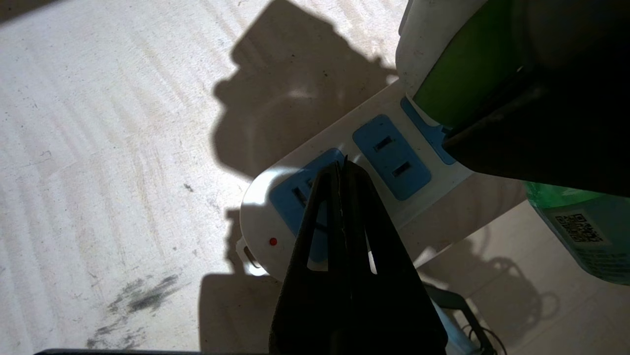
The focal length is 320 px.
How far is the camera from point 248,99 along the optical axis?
16.5cm

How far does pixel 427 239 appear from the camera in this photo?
6.75 inches

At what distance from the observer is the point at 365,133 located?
0.134 meters

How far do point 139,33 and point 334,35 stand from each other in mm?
101

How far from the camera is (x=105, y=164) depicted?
157 millimetres

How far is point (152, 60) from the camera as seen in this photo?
0.537 feet

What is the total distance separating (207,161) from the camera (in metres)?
0.161

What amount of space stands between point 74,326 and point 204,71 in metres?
0.136

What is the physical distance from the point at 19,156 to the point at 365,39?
181mm

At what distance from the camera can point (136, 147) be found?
159 millimetres

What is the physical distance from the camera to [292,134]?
0.542ft

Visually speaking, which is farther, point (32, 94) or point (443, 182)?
point (32, 94)

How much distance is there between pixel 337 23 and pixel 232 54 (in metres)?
0.058

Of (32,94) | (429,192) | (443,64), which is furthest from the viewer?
(32,94)

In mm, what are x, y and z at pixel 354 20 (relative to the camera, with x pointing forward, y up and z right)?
(173, 87, 21)

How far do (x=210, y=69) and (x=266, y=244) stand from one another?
0.096 m

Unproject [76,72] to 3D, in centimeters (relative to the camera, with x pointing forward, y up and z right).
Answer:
(16.0, 5.5, -11.9)

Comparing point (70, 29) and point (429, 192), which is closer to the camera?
point (429, 192)

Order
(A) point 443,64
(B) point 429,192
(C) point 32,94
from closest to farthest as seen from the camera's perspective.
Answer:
(A) point 443,64
(B) point 429,192
(C) point 32,94

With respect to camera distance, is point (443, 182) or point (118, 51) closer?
point (443, 182)

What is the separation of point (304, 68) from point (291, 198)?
7.6 cm

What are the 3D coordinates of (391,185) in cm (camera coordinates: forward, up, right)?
(13.2, -0.1, 3.1)

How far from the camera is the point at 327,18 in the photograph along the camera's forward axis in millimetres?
172
